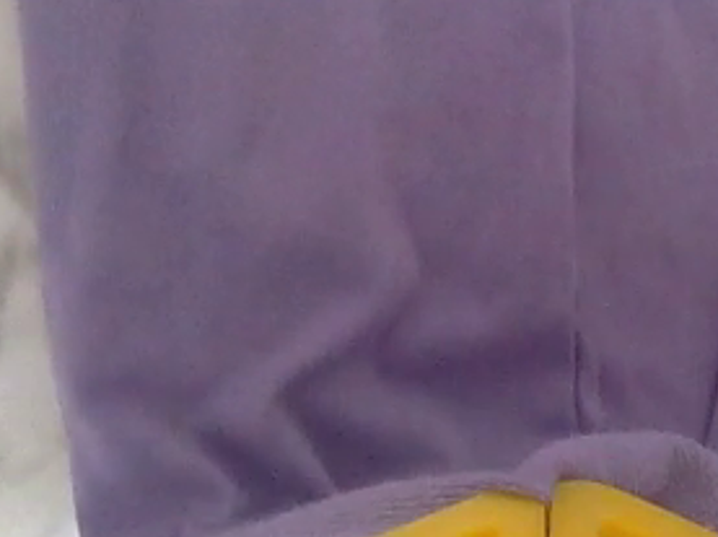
Compute the depth of the spot at (252, 164) in camera coordinates. (Unit: centimetres) Leave out the unit.

18.1

How far off is the spot at (244, 393) from whoever took this picture in centimetres? Leave out the unit.

17.9

Length of the straight line joining the spot at (714, 128) and the spot at (392, 278) in centimetres? Leave out the unit.

8.3

Quick one: depth of the spot at (392, 278) in centimetres? Leave out the unit.

19.0

Where along the depth axis is the spot at (434, 273), counting from the camera in centimetres? Leave out the unit.

19.5

